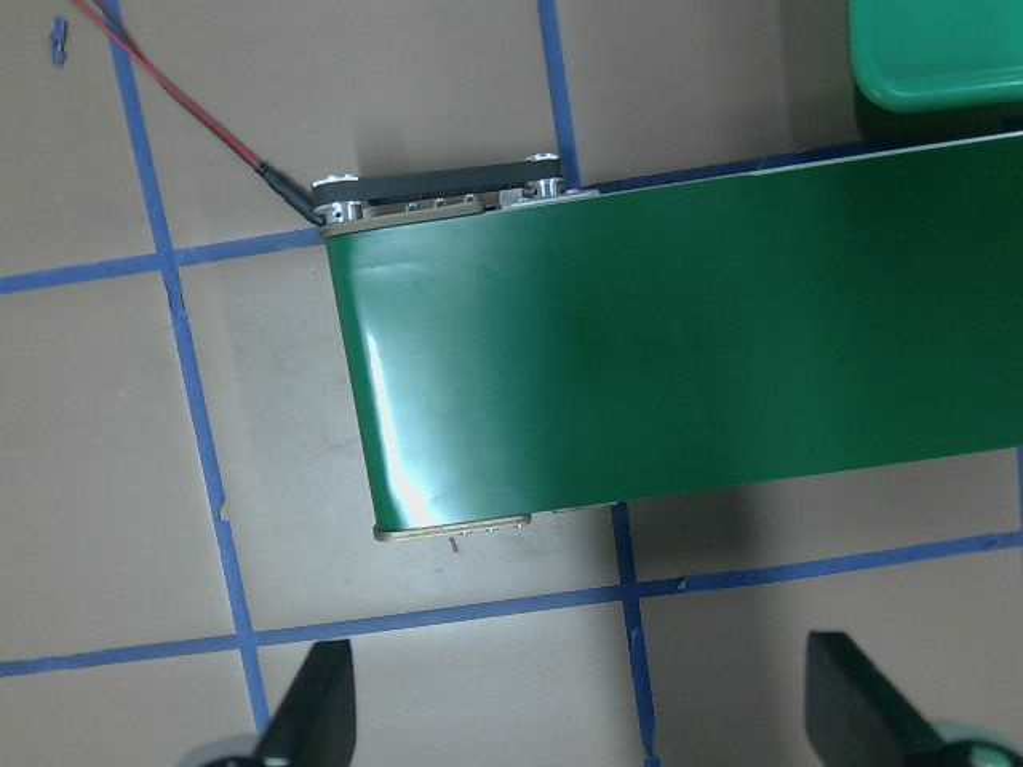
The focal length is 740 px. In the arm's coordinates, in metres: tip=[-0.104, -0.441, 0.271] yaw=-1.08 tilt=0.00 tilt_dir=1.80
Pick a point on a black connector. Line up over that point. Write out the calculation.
Black connector: pixel (293, 192)
Going straight down, the gripper lands at: (545, 455)
Error right in the picture ≈ -0.138 m
Error up in the picture ≈ 0.139 m
Picture right, in the arm's axes = (cos(yaw), sin(yaw)) = (cos(-1.08), sin(-1.08)) = (0.471, -0.882)
Picture up, in the arm's axes = (-sin(yaw), cos(yaw)) = (0.882, 0.471)
Move = error right × picture right + error up × picture up = -0.138 × (0.471, -0.882) + 0.139 × (0.882, 0.471) = (0.058, 0.187) m
Goal = tip + move = (-0.104, -0.441) + (0.058, 0.187) = (-0.046, -0.254) m
Distance to move = √(0.058² + 0.187²) = 0.196 m
Lined up before moving (within 0.02 m)? 0.196 ≥ 0.02, so no
